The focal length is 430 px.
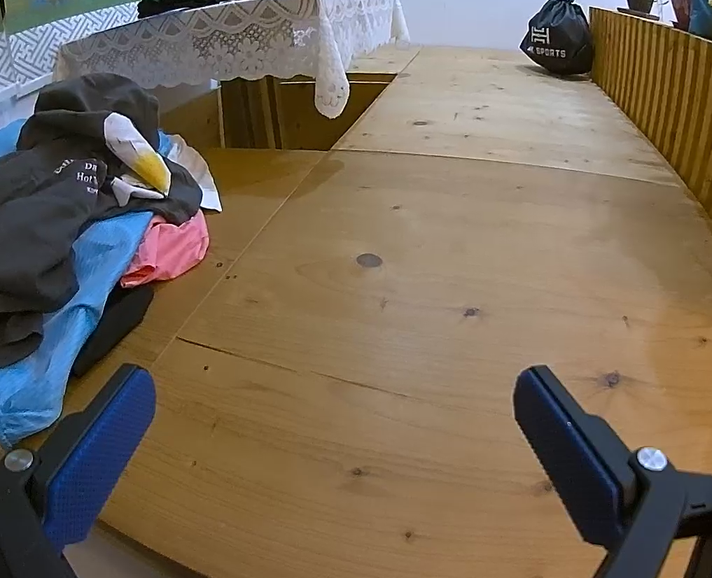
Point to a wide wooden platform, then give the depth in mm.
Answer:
[436,280], 477 mm

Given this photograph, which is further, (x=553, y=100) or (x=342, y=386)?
(x=553, y=100)

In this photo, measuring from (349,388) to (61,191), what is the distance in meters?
0.402

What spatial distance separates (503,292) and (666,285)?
0.228 metres

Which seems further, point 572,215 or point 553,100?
point 553,100

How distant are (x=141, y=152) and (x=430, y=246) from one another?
399 mm

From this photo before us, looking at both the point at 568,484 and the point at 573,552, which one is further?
the point at 573,552

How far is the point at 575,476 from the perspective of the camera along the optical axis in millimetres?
77

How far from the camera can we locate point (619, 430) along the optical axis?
305 mm

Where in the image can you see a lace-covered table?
[254, 38]

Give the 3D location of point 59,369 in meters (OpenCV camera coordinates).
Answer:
(-0.288, 0.088, 0.346)

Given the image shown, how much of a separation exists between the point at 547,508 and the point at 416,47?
6.401ft

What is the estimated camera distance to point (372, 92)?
4.266ft

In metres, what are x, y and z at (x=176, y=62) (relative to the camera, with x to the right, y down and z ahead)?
(-0.366, -0.459, 0.735)

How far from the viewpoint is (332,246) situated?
1.768 ft

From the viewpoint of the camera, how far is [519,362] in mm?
378

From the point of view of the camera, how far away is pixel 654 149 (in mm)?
776

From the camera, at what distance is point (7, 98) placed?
64.7 cm

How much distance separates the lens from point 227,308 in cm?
45.8
